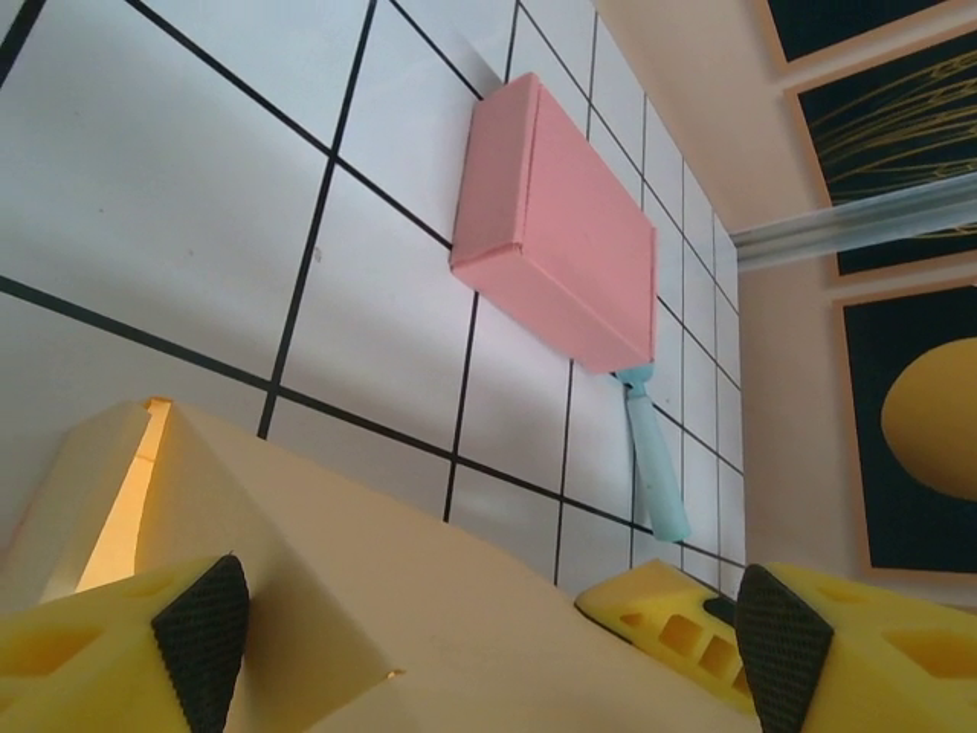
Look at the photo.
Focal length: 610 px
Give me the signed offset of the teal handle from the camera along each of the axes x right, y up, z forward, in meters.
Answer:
[0.120, -0.064, 0.426]
